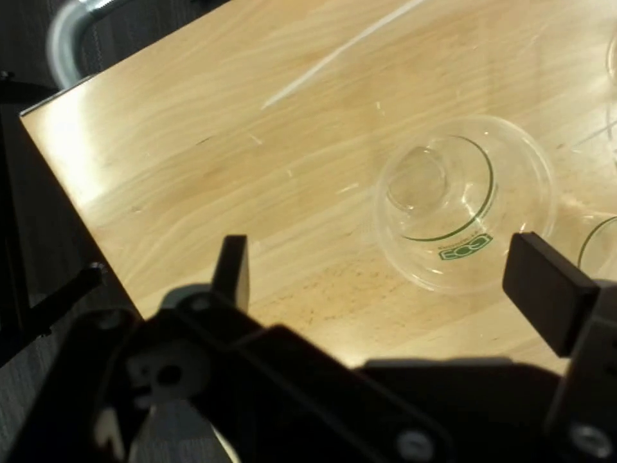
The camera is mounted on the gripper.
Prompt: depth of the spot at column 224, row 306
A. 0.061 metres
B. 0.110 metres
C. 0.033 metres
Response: B.

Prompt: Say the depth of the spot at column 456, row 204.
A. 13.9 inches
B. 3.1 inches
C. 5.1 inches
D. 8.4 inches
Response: A.

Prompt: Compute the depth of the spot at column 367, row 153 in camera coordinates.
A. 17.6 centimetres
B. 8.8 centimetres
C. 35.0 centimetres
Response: C.

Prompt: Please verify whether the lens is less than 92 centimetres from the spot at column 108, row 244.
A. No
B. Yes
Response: B.

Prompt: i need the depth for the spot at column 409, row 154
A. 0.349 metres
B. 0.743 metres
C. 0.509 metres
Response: A.

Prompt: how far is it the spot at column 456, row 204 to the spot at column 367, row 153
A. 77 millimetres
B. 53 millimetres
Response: A.

